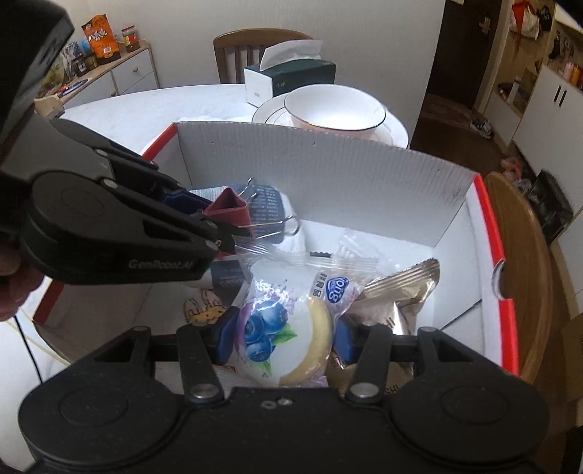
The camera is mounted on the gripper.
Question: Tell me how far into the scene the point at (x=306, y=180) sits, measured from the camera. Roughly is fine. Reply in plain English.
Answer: The point at (x=306, y=180) appears at a camera distance of 24 cm.

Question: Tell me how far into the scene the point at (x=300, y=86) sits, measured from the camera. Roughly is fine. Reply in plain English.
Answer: The point at (x=300, y=86) appears at a camera distance of 40 cm.

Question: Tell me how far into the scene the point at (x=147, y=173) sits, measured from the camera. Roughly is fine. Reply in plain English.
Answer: The point at (x=147, y=173) appears at a camera distance of 15 cm.

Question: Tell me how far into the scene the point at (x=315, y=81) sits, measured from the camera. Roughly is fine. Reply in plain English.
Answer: The point at (x=315, y=81) appears at a camera distance of 41 cm.

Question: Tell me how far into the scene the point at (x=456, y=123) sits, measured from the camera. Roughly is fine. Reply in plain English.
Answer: The point at (x=456, y=123) appears at a camera distance of 189 cm.

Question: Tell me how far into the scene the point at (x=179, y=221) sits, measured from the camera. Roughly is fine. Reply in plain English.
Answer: The point at (x=179, y=221) appears at a camera distance of 12 cm.

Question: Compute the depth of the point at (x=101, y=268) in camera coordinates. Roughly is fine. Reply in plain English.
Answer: Looking through the camera, the point at (x=101, y=268) is about 8 cm away.

